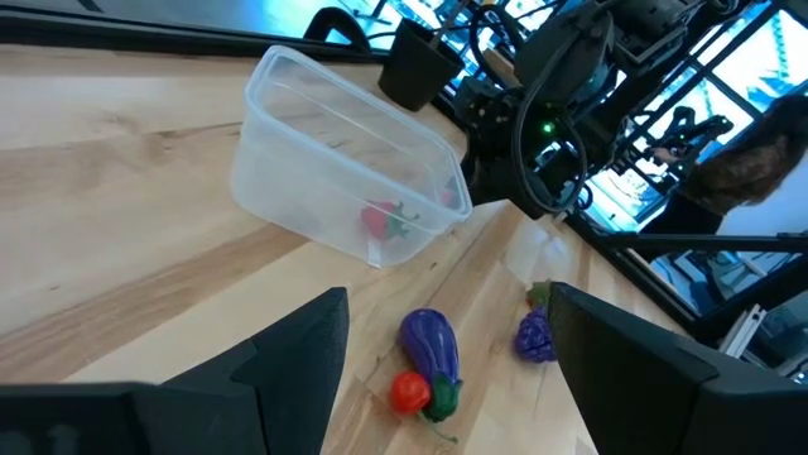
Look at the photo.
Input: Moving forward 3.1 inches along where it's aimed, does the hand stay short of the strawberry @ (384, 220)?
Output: Yes
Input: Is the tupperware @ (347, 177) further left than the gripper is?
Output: Yes
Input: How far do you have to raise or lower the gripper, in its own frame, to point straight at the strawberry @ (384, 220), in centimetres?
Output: 3.6 down
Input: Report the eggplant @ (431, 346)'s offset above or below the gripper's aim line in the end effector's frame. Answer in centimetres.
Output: 11.0 down
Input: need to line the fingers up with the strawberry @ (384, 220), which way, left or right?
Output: left
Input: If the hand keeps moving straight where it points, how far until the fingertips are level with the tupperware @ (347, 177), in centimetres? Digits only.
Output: 15.6
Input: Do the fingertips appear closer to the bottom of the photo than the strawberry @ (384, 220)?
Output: Yes
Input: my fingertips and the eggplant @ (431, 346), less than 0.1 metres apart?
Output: No
